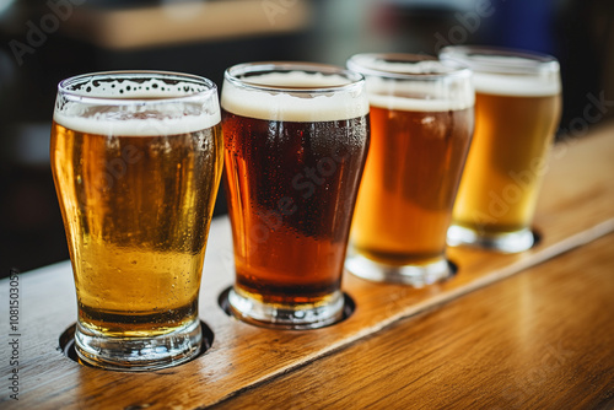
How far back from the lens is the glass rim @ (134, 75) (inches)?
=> 17.4
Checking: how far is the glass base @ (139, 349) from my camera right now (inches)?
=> 17.2
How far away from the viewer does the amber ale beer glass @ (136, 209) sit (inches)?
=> 16.3
